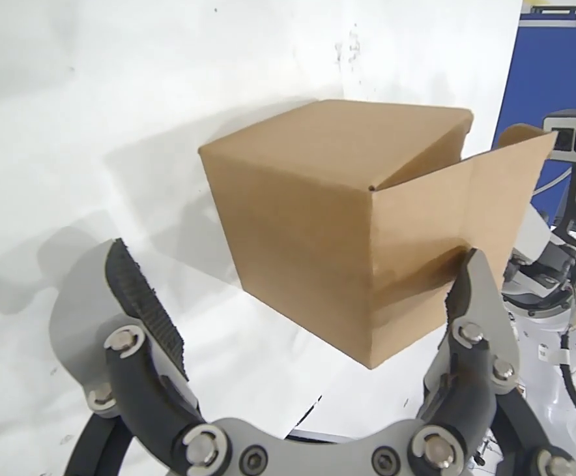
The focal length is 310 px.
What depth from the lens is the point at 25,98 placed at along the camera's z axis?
85 mm

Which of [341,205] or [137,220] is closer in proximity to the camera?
[341,205]

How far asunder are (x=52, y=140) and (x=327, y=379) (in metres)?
0.276

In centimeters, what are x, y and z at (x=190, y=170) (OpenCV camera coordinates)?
(-3.8, -2.7, 12.7)

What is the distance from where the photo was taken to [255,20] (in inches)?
4.95

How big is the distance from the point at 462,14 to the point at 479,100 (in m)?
0.135

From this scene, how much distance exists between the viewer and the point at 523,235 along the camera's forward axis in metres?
0.162

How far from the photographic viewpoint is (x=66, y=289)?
92 mm

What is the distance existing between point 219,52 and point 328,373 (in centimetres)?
26.5

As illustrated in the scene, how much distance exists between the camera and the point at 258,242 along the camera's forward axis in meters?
0.130

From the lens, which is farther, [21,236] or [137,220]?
[137,220]

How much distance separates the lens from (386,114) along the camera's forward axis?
128 mm

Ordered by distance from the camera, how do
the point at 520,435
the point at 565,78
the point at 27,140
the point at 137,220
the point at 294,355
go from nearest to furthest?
the point at 520,435 → the point at 27,140 → the point at 137,220 → the point at 294,355 → the point at 565,78

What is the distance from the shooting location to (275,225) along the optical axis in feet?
0.378

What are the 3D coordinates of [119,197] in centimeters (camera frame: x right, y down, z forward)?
(-5.8, -1.4, 11.2)

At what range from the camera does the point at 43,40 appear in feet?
0.275

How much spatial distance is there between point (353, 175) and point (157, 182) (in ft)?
0.244

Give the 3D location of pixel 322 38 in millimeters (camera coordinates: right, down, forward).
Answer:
(17, -100, 154)

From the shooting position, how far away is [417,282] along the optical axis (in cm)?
10.6

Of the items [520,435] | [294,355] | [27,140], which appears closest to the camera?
[520,435]

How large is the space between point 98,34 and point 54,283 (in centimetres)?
7.7

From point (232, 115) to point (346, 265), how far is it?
81 millimetres

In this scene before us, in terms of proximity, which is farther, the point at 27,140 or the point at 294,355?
the point at 294,355
